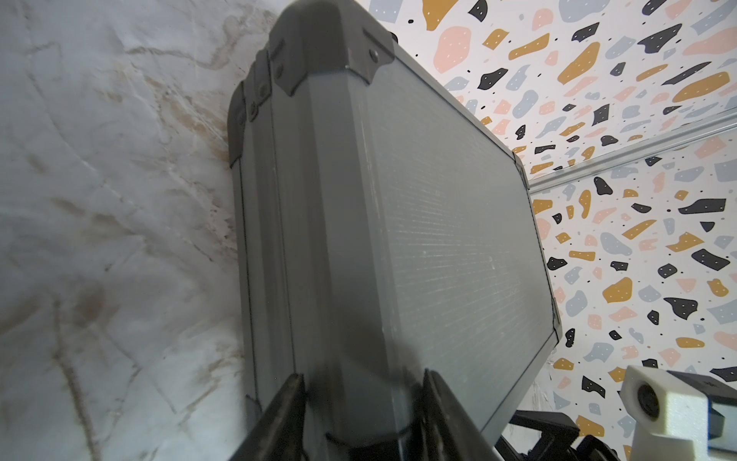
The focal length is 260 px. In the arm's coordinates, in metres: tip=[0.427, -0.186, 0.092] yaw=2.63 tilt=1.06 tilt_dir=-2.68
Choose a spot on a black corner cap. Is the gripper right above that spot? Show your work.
Black corner cap: at (326, 35)
Spot straight below the gripper: (364, 386)
Offset right in the picture ≈ -0.036 m
Offset up in the picture ≈ 0.116 m
Picture right, in the arm's axes = (cos(yaw), sin(yaw)) = (cos(2.63), sin(2.63)) = (-0.872, 0.490)
Picture up, in the arm's axes = (-sin(yaw), cos(yaw)) = (-0.490, -0.872)
Move = offset right × picture right + offset up × picture up = -0.036 × (-0.872, 0.490) + 0.116 × (-0.490, -0.872) = (-0.025, -0.119) m
Goal = tip + move = (0.427, -0.186) + (-0.025, -0.119) = (0.402, -0.305) m
Length of the move = √((-0.025)² + (-0.119)²) = 0.122 m
Lined up (within 0.02 m)? 0.122 ≥ 0.02, so no
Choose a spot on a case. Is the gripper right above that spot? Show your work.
Case: at (395, 274)
Spot straight below the gripper: (364, 386)
Offset right in the picture ≈ -0.006 m, ignoring height (the point only appears right of the landing spot because of the viewpoint)
Offset up in the picture ≈ 0.036 m
Picture right, in the arm's axes = (cos(yaw), sin(yaw)) = (cos(2.63), sin(2.63)) = (-0.872, 0.490)
Picture up, in the arm's axes = (-sin(yaw), cos(yaw)) = (-0.490, -0.872)
Move = offset right × picture right + offset up × picture up = -0.006 × (-0.872, 0.490) + 0.036 × (-0.490, -0.872) = (-0.012, -0.034) m
Goal = tip + move = (0.427, -0.186) + (-0.012, -0.034) = (0.415, -0.220) m
Length of the move = √((-0.012)² + (-0.034)²) = 0.036 m
Lined up (within 0.02 m)? 0.036 ≥ 0.02, so no
